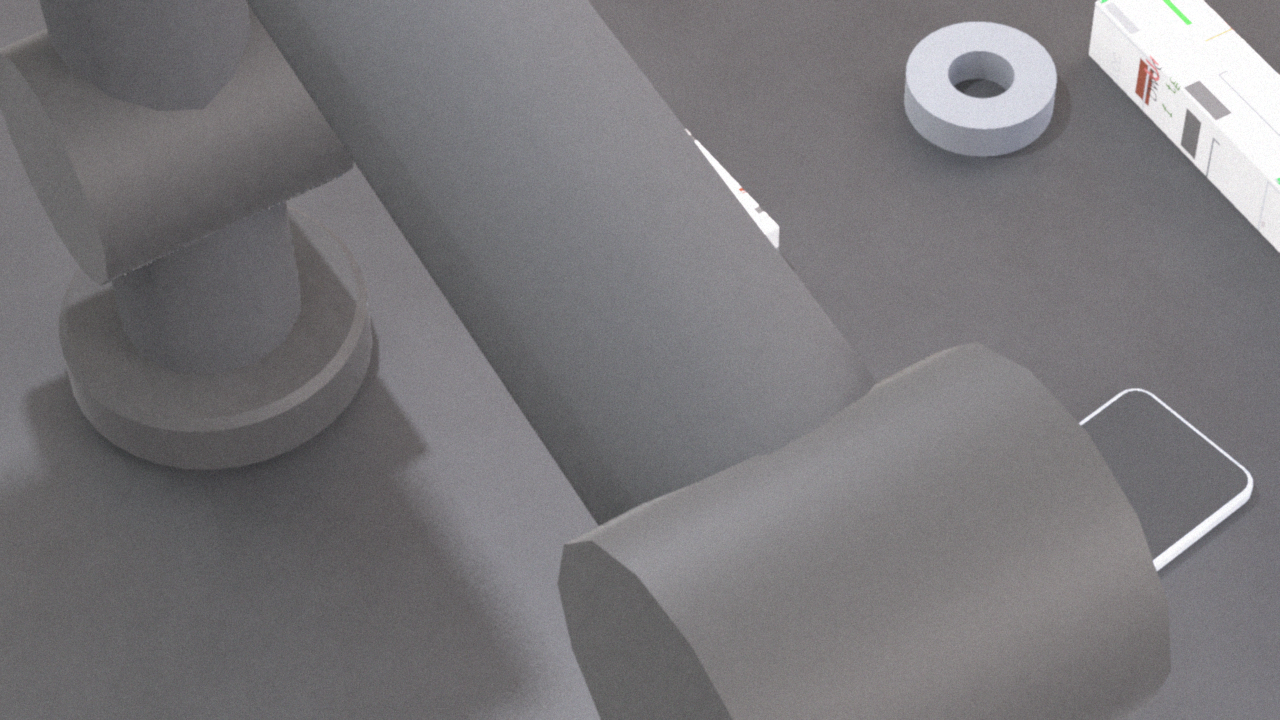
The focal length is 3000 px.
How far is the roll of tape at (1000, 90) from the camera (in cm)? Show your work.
True span ≈ 7.1 cm
Edges: (905, 83), (1054, 94)
Apparent span = √((1054 − 905)² + (94 − 83)²) = 149 px
Distance from the camera = focal length × true span / apparent span = 3000 × 7.1 / 149 = 143.0 cm
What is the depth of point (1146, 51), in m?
1.418
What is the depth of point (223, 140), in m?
1.196
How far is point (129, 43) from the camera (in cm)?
116.0
